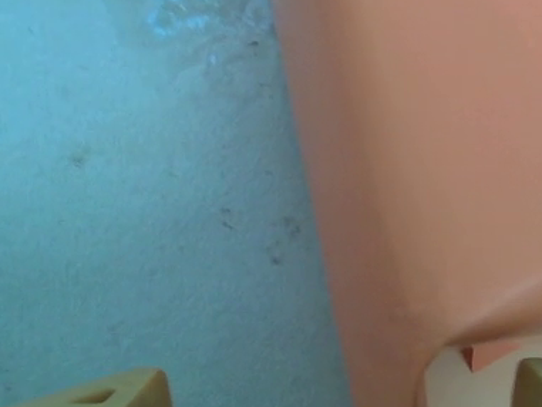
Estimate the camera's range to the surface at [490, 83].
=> about 9.1 centimeters
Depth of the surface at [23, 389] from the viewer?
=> about 13.8 centimeters
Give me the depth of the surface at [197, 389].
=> about 13.9 centimeters
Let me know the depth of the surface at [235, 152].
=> about 15.7 centimeters
